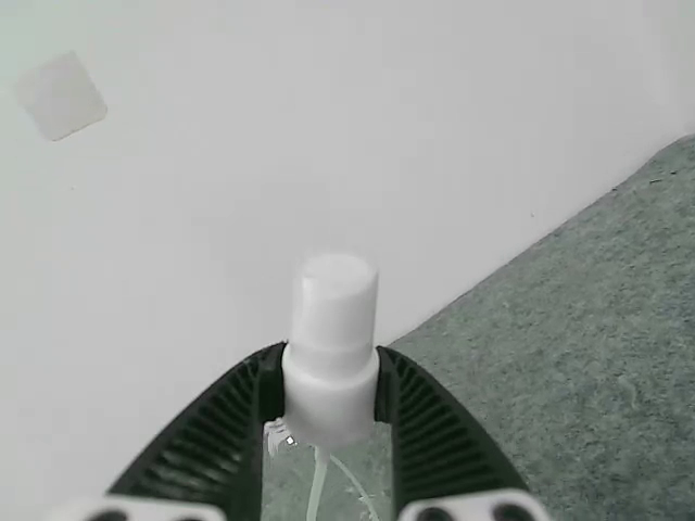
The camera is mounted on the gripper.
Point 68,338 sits 42.2 cm from the camera.
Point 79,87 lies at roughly 34.2 cm from the camera.
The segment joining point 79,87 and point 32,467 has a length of 34.4 cm.
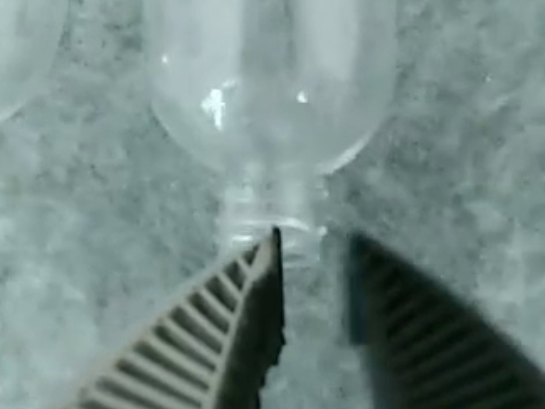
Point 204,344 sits 10.7 cm from the camera.
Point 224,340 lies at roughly 10.7 cm from the camera.
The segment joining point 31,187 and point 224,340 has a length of 6.9 cm.
